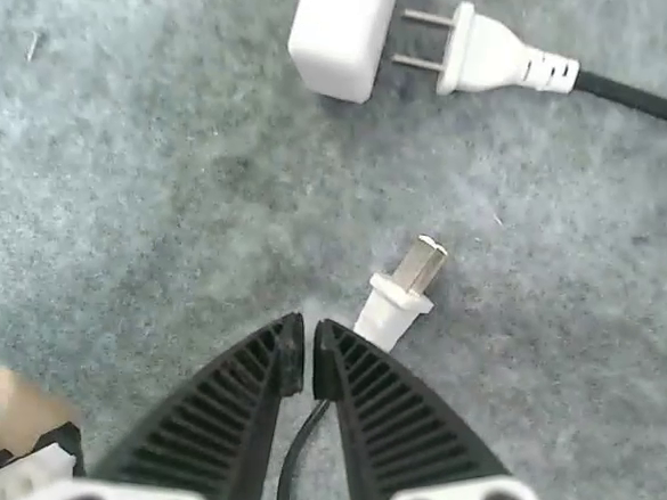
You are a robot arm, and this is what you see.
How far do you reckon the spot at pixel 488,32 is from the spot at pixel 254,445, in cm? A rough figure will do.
It comes to 12 centimeters.

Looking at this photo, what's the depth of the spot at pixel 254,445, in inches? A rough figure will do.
About 4 inches from the camera.

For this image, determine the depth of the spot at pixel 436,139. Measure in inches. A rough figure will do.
Roughly 6 inches from the viewpoint.

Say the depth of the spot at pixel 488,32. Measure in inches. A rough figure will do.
It's about 6 inches away.

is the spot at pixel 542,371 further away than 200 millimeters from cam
nope

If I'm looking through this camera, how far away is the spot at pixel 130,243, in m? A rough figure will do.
The spot at pixel 130,243 sits about 0.17 meters away.

